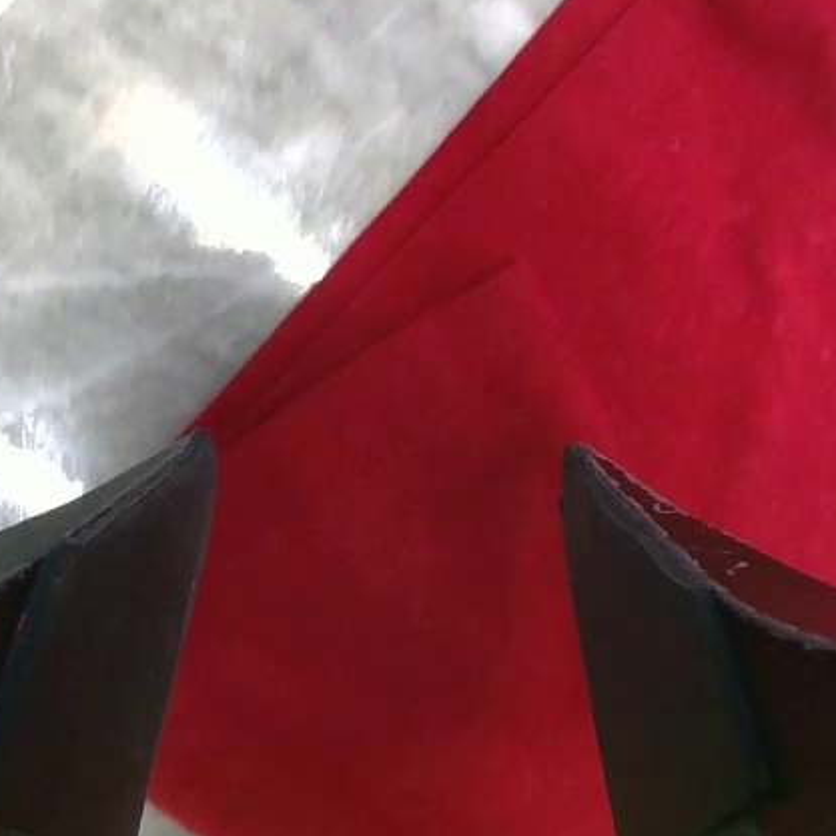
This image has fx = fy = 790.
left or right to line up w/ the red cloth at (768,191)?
Right.
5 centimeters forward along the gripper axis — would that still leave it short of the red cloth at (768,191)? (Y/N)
Y.
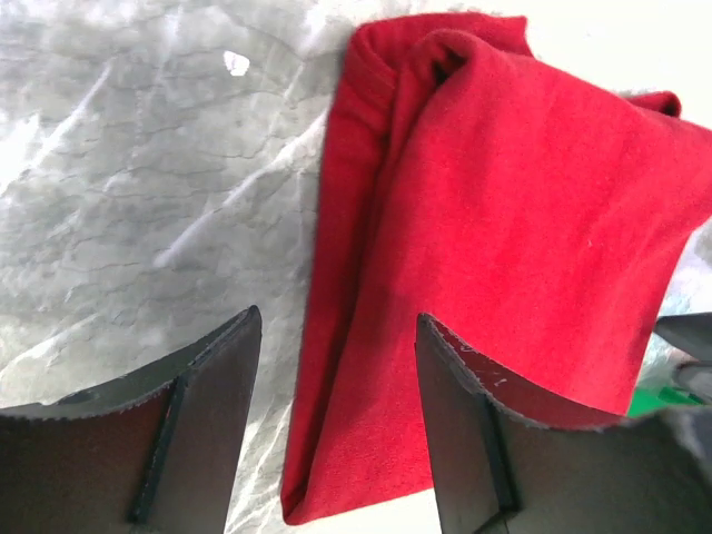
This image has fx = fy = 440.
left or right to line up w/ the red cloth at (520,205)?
Right.
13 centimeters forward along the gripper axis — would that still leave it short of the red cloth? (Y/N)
N.
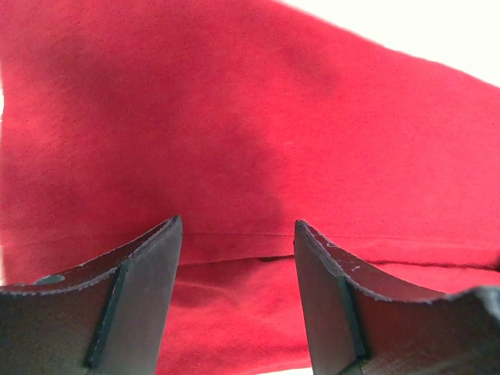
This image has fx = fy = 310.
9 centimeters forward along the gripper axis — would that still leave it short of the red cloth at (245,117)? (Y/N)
N.
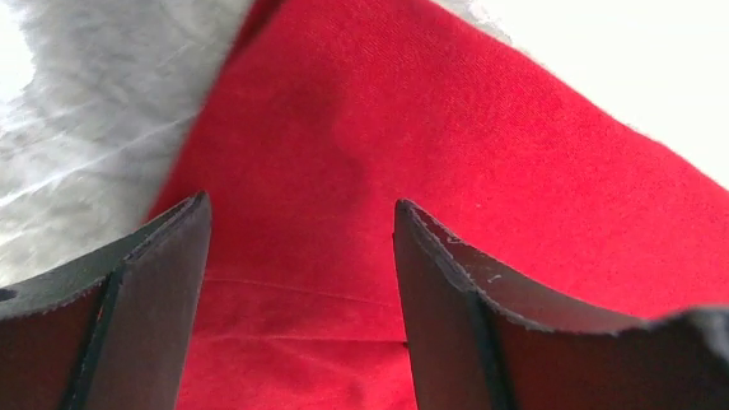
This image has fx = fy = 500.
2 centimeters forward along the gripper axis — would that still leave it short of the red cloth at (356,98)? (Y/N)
Y.
